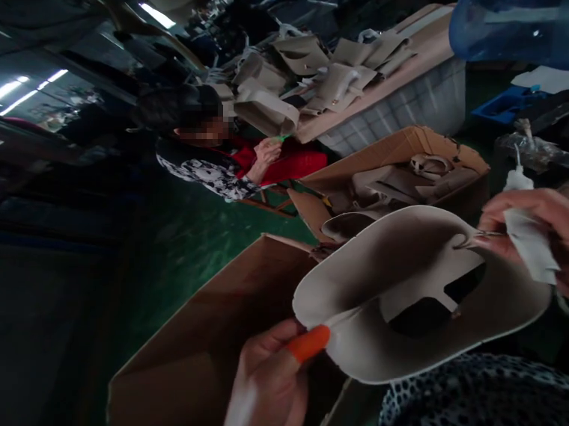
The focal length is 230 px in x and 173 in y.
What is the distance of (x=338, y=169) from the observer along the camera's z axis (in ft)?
3.300

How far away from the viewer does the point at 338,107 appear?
0.789 m

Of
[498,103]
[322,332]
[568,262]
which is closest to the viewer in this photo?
[568,262]

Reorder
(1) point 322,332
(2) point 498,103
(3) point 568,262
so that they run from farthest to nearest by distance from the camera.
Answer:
(2) point 498,103
(1) point 322,332
(3) point 568,262

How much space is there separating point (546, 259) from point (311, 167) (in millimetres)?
908

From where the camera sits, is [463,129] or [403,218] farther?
[463,129]

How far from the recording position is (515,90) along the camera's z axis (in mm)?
756

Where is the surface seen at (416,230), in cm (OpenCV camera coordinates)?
(16.2, 3.2, 26.8)

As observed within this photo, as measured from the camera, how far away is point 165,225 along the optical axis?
2385mm

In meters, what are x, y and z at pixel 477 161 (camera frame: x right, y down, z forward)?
(0.584, -0.205, 0.579)

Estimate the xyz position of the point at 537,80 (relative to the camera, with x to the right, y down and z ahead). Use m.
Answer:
(1.134, -0.806, 0.716)

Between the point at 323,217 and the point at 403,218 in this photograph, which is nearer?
the point at 403,218

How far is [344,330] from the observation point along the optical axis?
246 mm

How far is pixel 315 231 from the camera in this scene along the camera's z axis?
0.842 m

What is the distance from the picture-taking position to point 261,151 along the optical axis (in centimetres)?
84.6

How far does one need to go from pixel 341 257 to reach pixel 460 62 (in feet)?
3.450

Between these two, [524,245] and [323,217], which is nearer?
[524,245]

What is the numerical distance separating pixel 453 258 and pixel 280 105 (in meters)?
0.882

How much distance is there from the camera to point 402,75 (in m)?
0.685

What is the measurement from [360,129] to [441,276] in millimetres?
792

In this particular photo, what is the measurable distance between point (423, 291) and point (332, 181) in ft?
2.697

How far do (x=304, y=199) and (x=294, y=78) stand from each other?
1.041m

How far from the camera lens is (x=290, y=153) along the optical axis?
3.381ft
